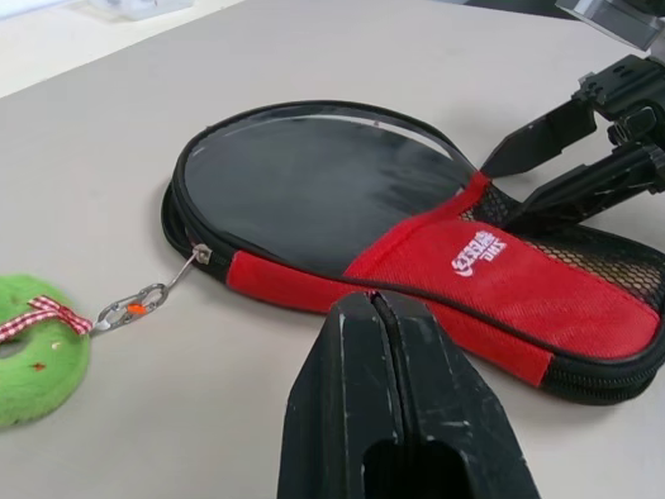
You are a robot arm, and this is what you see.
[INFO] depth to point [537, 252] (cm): 24.3
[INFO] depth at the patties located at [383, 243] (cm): not in frame
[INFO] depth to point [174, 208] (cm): 27.7
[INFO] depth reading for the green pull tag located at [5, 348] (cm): 20.6
